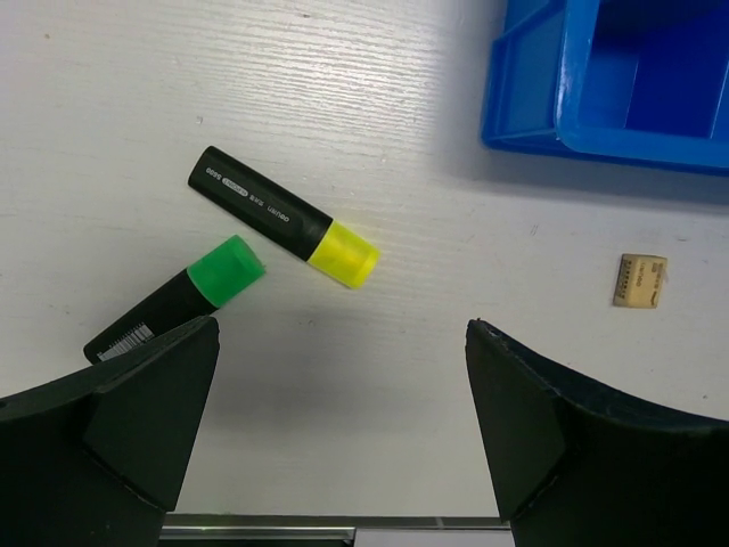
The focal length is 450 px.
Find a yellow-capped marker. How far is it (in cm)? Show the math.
Position in the image: (292, 222)
Endpoints: (197, 164), (370, 272)
Size in the image = sqrt((370 - 197)^2 + (272 - 164)^2) = 204 px
Real size ≈ 10.3 cm
Distance = focal length * real size / size in the image = 450 * 10.3 / 204 = 22.7 cm
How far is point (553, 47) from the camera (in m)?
0.180
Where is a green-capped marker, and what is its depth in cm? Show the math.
Position in the image: (203, 287)
Endpoints: (93, 363), (253, 253)
Size in the image = sqrt((253 - 93)^2 + (363 - 253)^2) = 194 px
Real size ≈ 10.4 cm
Distance = focal length * real size / size in the image = 450 * 10.4 / 194 = 24.1 cm
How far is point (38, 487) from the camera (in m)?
0.068
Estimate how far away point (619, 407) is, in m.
0.075
